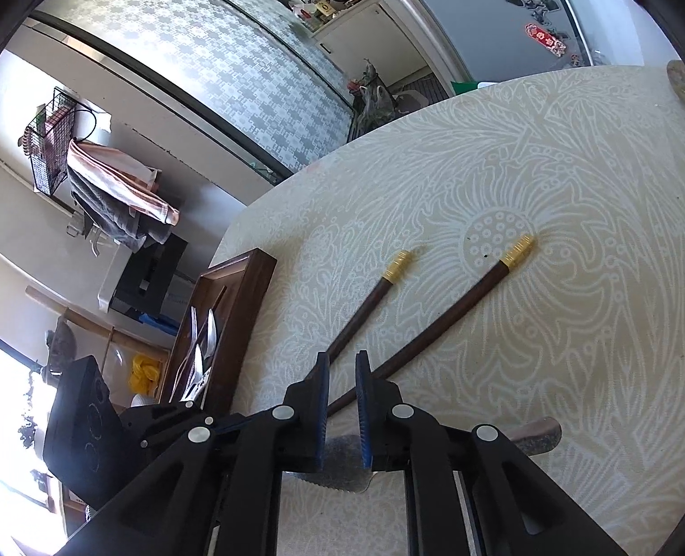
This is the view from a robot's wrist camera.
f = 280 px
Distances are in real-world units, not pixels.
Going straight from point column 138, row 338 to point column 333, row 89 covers 175.4 cm.
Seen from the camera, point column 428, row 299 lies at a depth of 15.0 cm.
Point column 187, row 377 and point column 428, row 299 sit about 30.7 cm from each other.
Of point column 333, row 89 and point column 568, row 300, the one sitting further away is point column 333, row 89.
